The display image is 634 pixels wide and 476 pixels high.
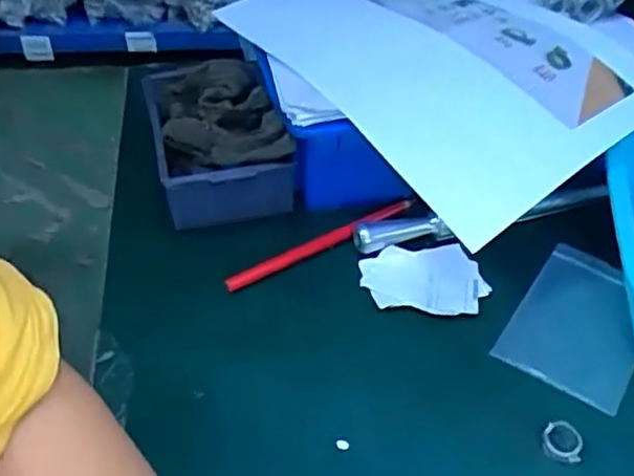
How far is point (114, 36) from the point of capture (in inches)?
97.11

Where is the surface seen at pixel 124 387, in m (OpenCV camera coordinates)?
(-0.116, 0.090, 0.418)

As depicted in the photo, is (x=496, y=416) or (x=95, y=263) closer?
(x=496, y=416)

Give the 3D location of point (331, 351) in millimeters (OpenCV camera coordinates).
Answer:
(9, 72, 435)

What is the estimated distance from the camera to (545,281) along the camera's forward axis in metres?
0.474

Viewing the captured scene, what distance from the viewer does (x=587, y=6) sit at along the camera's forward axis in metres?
0.532

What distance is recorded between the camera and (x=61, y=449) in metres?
0.273

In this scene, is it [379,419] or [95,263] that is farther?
[95,263]

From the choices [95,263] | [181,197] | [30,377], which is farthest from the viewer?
[95,263]

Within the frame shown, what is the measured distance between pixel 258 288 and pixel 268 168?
85 millimetres

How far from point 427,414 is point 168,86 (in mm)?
353

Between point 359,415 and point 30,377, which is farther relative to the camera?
point 359,415

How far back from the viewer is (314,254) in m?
0.492

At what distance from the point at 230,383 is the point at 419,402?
115 millimetres

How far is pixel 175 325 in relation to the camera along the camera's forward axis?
0.458 metres

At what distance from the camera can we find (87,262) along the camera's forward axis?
1724 mm

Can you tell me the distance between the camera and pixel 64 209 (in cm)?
192.6

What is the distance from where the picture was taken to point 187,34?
2.576 meters

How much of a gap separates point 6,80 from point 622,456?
2.697 m

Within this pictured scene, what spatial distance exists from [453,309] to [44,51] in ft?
8.310

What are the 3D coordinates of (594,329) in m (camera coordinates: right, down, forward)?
(0.181, 0.060, 0.445)

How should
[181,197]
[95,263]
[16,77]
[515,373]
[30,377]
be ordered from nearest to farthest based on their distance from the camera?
[30,377] < [515,373] < [181,197] < [95,263] < [16,77]

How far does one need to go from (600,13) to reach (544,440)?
0.342 metres
